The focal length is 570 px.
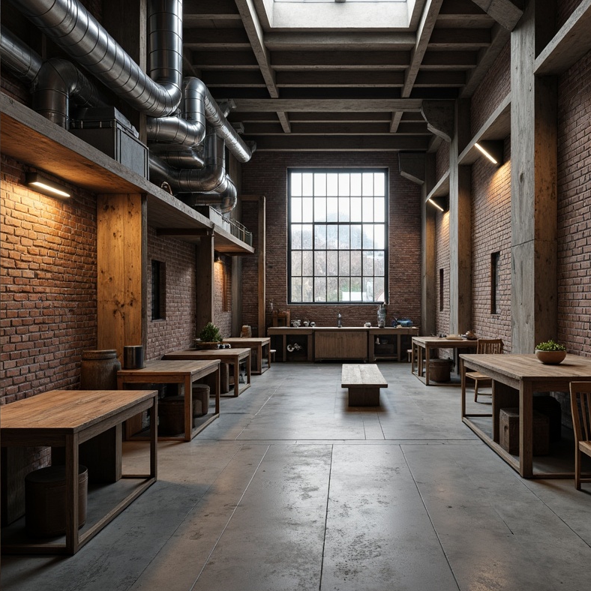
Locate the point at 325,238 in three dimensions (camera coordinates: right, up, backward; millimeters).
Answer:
(868, 1611, -16004)

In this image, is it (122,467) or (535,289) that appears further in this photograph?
(535,289)

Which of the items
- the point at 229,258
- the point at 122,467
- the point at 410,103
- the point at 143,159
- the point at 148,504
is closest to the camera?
the point at 148,504

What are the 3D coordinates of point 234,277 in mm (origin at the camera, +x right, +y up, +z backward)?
(-1595, 497, -15080)

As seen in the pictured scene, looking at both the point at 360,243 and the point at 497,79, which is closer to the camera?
the point at 497,79

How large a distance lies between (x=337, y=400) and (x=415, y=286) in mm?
7690

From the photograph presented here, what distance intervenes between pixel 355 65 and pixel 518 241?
4802mm

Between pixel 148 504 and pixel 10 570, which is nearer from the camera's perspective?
pixel 10 570

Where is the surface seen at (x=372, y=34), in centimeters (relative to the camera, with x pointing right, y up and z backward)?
(132, 451, -950)

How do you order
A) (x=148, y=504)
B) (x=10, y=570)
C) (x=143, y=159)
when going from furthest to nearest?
(x=143, y=159), (x=148, y=504), (x=10, y=570)

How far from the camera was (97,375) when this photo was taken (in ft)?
18.8

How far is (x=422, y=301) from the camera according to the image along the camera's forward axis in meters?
15.4

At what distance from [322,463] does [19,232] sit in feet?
11.1

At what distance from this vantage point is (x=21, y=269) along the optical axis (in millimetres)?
4991

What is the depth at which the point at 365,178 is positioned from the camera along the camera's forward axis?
52.3ft

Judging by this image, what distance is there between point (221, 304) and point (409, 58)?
23.4 feet

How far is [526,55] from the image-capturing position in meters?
6.85

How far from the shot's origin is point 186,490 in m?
4.74

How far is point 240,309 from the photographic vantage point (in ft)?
50.5

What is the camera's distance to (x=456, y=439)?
622 centimetres

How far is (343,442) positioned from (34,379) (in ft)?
10.1

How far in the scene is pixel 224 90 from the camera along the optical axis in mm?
11429

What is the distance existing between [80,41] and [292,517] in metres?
4.39
